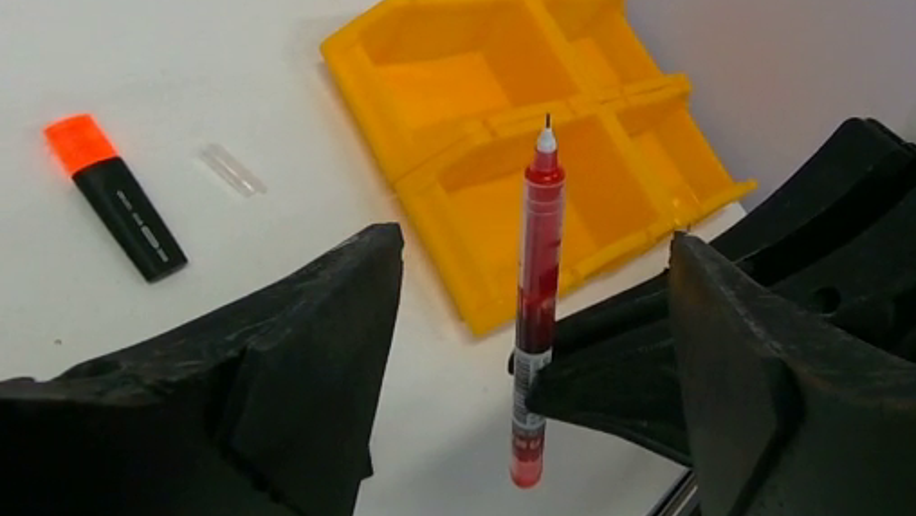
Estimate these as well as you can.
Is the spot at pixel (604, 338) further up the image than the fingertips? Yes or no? No.
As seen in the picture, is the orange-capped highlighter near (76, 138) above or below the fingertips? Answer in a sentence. The orange-capped highlighter near (76, 138) appears above the fingertips in the picture.
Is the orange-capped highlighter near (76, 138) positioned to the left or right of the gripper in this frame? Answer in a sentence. From the hand's current position, the orange-capped highlighter near (76, 138) is to the left.
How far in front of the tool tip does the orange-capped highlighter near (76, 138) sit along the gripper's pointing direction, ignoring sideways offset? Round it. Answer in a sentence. Along where the gripper points, the separation between its tips and the orange-capped highlighter near (76, 138) is 18 cm.
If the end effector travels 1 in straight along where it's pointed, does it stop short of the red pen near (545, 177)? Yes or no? No
